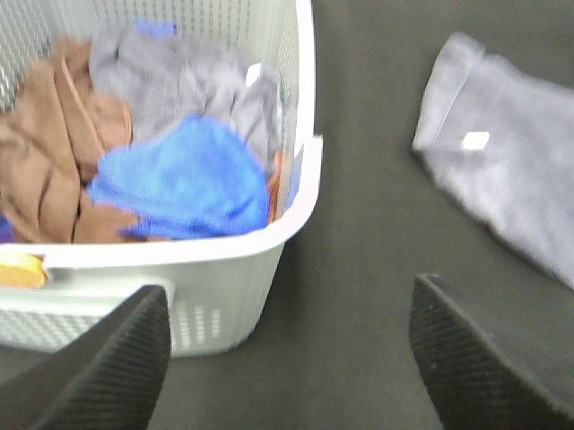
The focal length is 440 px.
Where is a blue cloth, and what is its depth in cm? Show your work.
Location: (192, 181)
Opposite edges: (89, 185), (262, 171)
Apparent size = √((262 - 89)² + (185 - 171)²) = 174 px
Actual size ≈ 15.1 cm
Depth = focal length × actual size / apparent size = 440 × 15.1 / 174 = 38.2 cm
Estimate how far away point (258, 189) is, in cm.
39.1
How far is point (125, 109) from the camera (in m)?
0.423
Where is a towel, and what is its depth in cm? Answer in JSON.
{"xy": [495, 136], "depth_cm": 54.8}
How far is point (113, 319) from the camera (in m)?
0.096
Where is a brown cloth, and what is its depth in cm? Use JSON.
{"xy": [60, 127], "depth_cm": 38.2}
